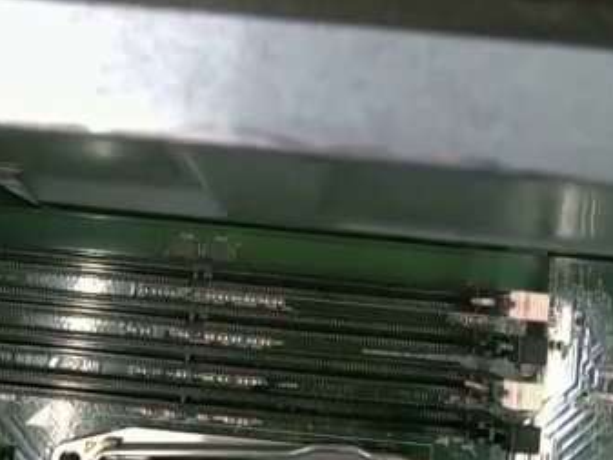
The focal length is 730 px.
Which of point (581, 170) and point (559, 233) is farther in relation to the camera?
point (559, 233)

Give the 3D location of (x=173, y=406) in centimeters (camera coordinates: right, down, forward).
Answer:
(-3.3, 4.4, 17.9)

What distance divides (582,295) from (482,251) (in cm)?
2.8

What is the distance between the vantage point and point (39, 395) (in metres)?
0.18

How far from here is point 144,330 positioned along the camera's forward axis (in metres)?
0.18

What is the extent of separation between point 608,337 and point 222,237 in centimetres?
10.1

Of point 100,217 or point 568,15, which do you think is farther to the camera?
point 100,217

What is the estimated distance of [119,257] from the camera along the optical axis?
18.1 cm

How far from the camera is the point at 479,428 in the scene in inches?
6.93

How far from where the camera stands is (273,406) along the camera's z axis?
0.18m

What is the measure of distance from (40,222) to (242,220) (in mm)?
51

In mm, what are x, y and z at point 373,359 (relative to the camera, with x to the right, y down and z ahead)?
(17, 32, 181)

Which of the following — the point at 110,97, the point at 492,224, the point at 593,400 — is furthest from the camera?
the point at 593,400

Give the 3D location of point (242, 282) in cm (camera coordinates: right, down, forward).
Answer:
(-1.6, 1.3, 18.1)

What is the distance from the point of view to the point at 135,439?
7.01 inches

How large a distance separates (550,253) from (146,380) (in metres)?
0.11

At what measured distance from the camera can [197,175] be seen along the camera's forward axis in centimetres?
13.8

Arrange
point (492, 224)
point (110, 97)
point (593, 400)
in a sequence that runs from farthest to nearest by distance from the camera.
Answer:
1. point (593, 400)
2. point (492, 224)
3. point (110, 97)

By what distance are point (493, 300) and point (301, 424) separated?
5.6 cm

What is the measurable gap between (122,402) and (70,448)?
17mm

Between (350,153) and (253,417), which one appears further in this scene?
(253,417)

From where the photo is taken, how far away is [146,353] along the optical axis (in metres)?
0.18

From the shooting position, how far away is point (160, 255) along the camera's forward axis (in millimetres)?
181
